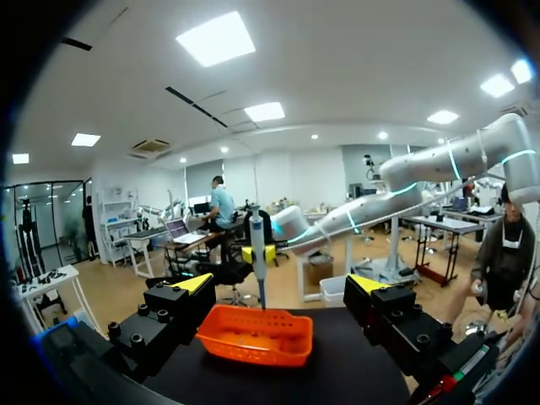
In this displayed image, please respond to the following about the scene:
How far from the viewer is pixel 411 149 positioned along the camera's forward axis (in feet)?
14.47

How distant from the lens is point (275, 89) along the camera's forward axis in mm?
2081

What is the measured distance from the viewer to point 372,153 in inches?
184.07

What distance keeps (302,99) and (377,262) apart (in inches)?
105.60

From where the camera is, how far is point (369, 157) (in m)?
1.88

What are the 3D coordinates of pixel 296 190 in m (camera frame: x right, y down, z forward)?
(0.513, -0.580, 5.039)

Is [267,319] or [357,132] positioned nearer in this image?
[267,319]

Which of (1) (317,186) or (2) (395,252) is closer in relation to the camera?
(2) (395,252)

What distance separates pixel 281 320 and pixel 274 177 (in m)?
4.76

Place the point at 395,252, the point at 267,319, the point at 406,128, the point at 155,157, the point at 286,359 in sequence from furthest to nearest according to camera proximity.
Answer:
the point at 155,157 → the point at 406,128 → the point at 395,252 → the point at 267,319 → the point at 286,359

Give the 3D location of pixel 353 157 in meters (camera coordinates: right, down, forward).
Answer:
(2.219, -1.572, 4.780)

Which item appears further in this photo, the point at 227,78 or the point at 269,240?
the point at 227,78

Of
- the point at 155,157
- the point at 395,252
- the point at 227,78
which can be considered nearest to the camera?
the point at 227,78

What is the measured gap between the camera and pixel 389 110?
8.198 ft

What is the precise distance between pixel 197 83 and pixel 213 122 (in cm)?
129.1

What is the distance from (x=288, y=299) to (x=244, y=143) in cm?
364.7

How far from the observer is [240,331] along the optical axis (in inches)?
18.08

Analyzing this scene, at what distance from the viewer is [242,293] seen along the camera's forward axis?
81.13 inches

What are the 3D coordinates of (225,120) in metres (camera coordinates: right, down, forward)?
(-0.960, -1.649, 2.864)

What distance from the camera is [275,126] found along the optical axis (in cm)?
345.3

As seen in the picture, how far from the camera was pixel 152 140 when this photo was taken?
2.84 metres

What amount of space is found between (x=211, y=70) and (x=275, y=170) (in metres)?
3.66

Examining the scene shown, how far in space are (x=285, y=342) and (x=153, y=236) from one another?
2.99 metres
